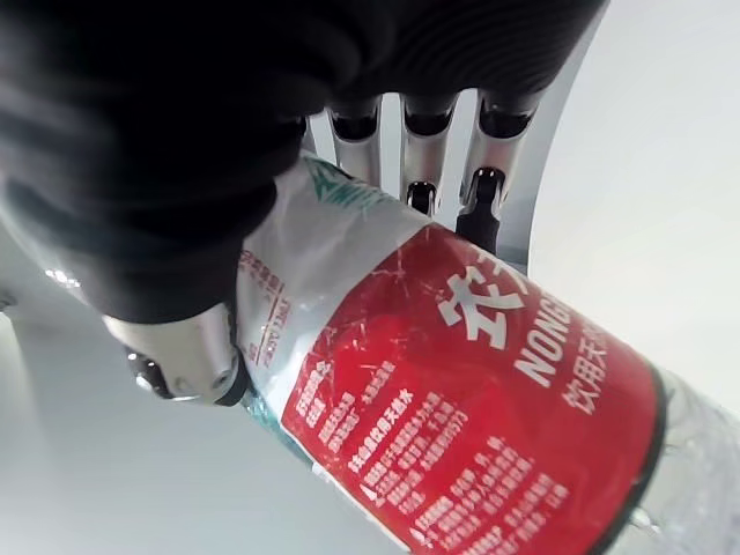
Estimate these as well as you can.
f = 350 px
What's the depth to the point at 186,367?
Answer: 8.4 cm.
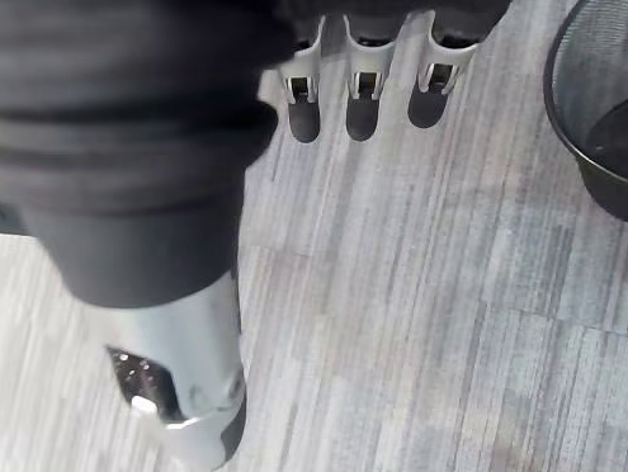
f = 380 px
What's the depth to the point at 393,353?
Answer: 62.5 cm.
